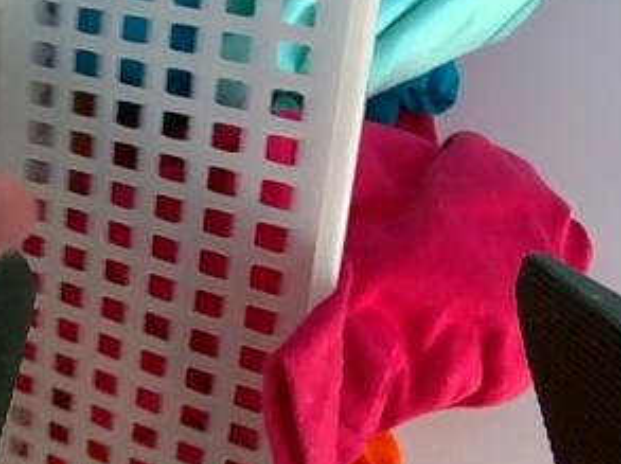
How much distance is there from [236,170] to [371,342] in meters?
0.060

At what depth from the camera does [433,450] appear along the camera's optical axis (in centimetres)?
47.8

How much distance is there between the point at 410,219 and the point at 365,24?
0.080 m

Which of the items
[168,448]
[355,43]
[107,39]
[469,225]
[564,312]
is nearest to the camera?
[564,312]

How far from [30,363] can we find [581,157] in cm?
29.7

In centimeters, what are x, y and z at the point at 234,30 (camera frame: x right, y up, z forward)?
(-1.7, 4.5, 18.2)

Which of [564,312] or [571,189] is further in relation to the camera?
[571,189]

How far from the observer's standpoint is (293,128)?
182 mm

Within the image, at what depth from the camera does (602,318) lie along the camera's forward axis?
0.111m

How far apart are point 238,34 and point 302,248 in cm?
5.0

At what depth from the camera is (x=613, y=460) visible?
10.8cm

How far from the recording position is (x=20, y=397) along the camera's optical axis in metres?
0.238

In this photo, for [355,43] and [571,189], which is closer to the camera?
[355,43]

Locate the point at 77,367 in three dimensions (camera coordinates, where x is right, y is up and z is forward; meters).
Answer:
(-0.063, -0.036, 0.226)

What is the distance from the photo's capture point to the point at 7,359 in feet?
0.450

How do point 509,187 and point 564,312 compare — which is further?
point 509,187

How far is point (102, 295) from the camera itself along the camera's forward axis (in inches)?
8.54

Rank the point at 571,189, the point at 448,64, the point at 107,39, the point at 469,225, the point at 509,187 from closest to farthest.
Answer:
the point at 107,39, the point at 469,225, the point at 509,187, the point at 448,64, the point at 571,189

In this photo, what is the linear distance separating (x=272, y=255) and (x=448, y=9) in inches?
5.17

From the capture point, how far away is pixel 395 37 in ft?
0.891

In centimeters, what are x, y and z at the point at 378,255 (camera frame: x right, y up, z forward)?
(1.8, -0.6, 22.2)

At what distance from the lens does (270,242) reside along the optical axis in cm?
19.3

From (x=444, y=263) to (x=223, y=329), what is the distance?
6.7 centimetres
